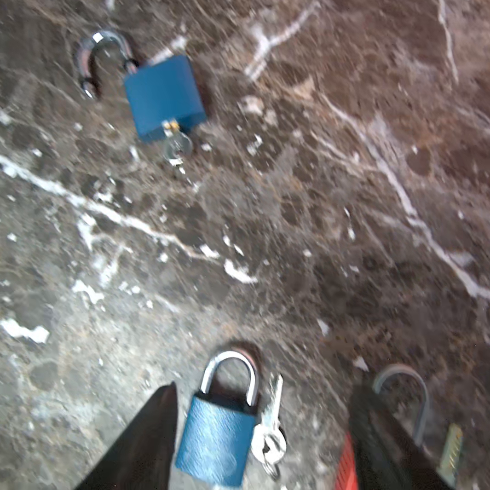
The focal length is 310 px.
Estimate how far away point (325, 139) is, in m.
0.199
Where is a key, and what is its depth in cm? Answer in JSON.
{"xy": [269, 441], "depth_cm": 17.4}
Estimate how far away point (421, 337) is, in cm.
17.9
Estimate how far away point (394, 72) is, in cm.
20.4
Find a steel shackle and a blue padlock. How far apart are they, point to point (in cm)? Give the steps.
Steel shackle: pixel (232, 354), depth ~ 17.5 cm
Blue padlock: pixel (216, 437), depth ~ 16.2 cm
Gap in the image plane ~ 3.6 cm
Depth gap = 17.5 - 16.2 = 1.3 cm
Distance = sqrt(gap in the image plane**2 + depth gap**2) = sqrt(3.6**2 + 1.3**2) = 3.8 cm
